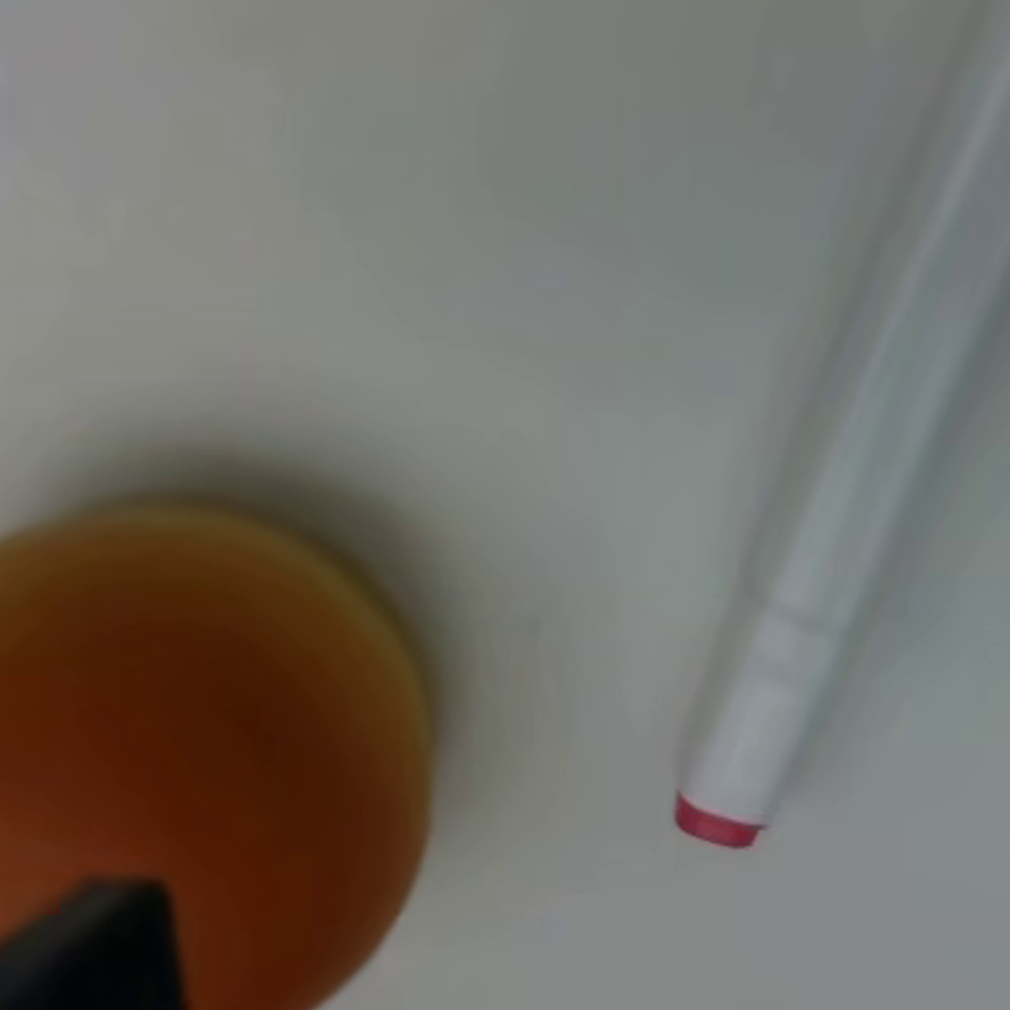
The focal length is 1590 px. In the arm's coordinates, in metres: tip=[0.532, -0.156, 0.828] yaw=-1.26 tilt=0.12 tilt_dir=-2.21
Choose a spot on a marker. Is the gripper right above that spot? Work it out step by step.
Marker: pixel (913, 405)
Where the gripper would land: (709, 402)
Gap right in the image ≈ 0.026 m
Gap up in the image ≈ 0.002 m
Image right, in the arm's axes = (cos(yaw), sin(yaw)) = (cos(-1.26), sin(-1.26)) = (0.306, -0.952)
Image up, in the arm's axes = (-sin(yaw), cos(yaw)) = (0.952, 0.306)
Move = gap right · image right + gap up · image up = 0.026 · (0.306, -0.952) + 0.002 · (0.952, 0.306) = (0.010, -0.024) m
Goal = tip + move = (0.532, -0.156) + (0.010, -0.024) = (0.542, -0.180) m
Distance to move = √(0.010² + (-0.024)²) = 0.026 m
Lined up (within 0.02 m)? 0.026 ≥ 0.02, so no
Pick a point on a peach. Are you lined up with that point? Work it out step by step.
Peach: pixel (146, 760)
Where the gripper would land: (709, 402)
Gap right in the image ≈ -0.065 m
Gap up in the image ≈ -0.018 m
Image right, in the arm's axes = (cos(yaw), sin(yaw)) = (cos(-1.26), sin(-1.26)) = (0.306, -0.952)
Image up, in the arm's axes = (-sin(yaw), cos(yaw)) = (0.952, 0.306)
Move = gap right · image right + gap up · image up = -0.065 · (0.306, -0.952) + (-0.018) · (0.952, 0.306) = (-0.037, 0.056) m
Goal = tip + move = (0.532, -0.156) + (-0.037, 0.056) = (0.495, -0.100) m
Distance to move = √((-0.037)² + 0.056²) = 0.067 m
Lined up (within 0.02 m)? 0.067 ≥ 0.02, so no
